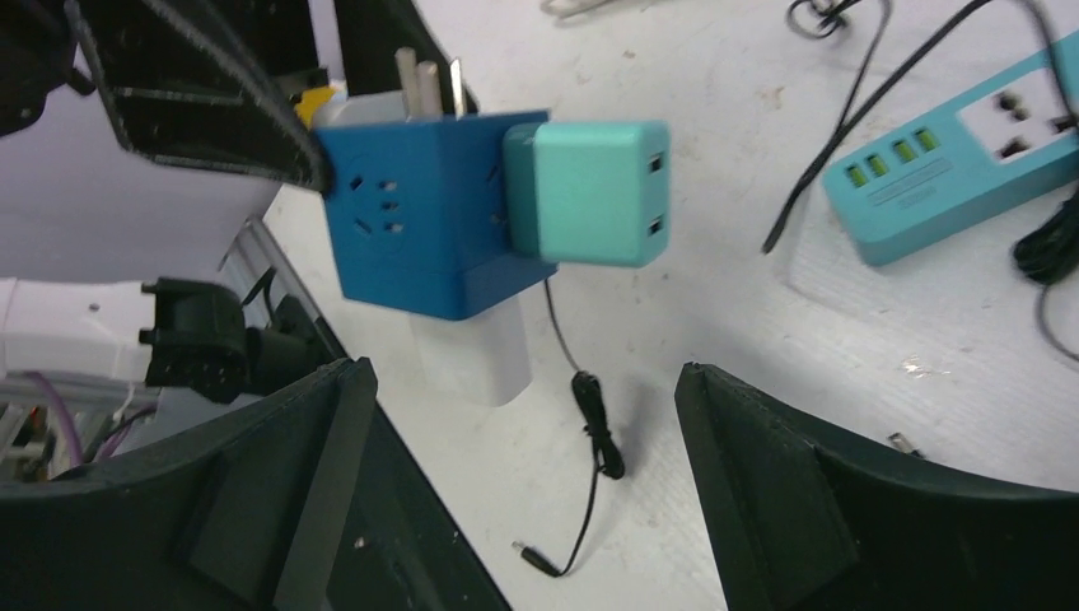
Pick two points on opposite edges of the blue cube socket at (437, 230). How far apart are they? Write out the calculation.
Real size ≈ 5.8 cm
Edges: (431, 119), (443, 319)
Size in the image = sqrt((443 - 431)^2 + (319 - 119)^2) = 200 px
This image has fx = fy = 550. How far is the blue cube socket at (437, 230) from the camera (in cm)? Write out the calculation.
Distance = focal length * real size / size in the image = 550 * 5.8 / 200 = 15.9 cm
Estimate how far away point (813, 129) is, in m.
0.32
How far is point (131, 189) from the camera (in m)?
0.63
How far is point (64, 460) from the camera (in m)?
0.87
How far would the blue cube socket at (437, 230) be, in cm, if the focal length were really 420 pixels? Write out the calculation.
Distance = focal length * real size / size in the image = 420 * 5.8 / 200 = 12.2 cm
